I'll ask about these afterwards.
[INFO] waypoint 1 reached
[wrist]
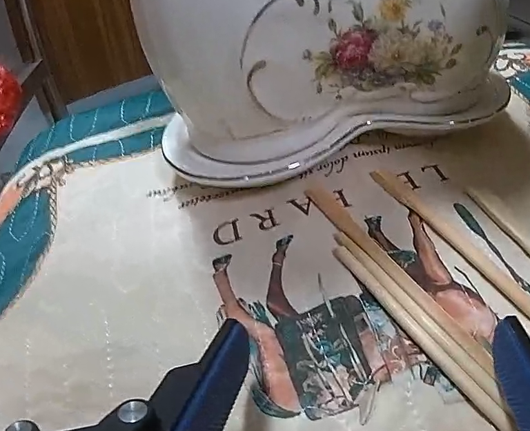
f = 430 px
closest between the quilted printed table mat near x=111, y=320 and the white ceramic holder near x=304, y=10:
white ceramic holder
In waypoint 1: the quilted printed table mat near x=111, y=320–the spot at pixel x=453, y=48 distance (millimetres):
178
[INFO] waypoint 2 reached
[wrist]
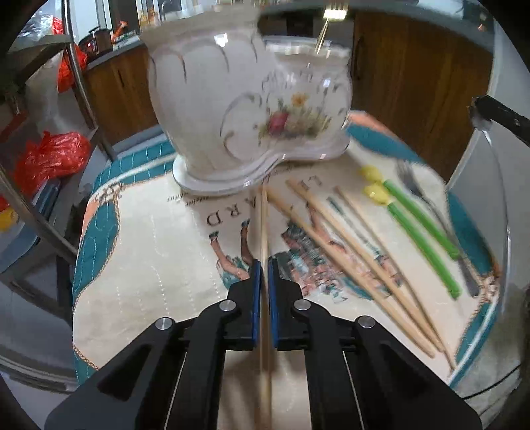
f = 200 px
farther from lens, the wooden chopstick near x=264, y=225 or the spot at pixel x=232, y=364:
wooden chopstick near x=264, y=225
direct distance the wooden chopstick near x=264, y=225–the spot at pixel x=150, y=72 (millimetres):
138
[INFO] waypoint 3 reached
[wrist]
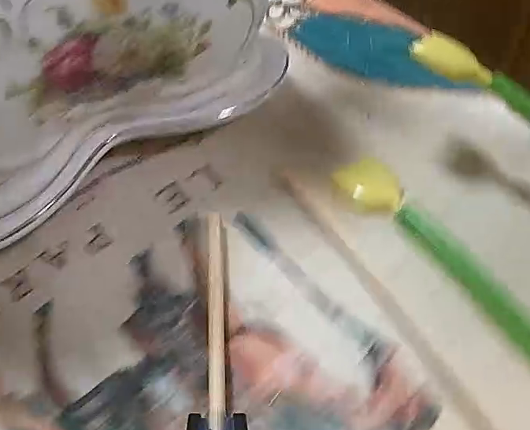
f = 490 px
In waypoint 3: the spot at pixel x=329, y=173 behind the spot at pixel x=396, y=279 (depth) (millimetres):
33
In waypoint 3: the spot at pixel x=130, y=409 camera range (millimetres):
127
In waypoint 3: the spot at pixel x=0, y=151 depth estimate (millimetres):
134
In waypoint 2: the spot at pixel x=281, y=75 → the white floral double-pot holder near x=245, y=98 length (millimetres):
36
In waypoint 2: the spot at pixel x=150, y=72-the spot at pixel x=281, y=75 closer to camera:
spot at pixel x=150, y=72
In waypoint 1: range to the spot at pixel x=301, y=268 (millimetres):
161
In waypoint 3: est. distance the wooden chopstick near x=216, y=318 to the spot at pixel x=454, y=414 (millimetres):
79
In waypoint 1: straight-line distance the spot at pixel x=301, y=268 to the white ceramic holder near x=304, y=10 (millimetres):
95
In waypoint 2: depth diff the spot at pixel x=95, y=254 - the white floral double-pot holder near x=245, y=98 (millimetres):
37
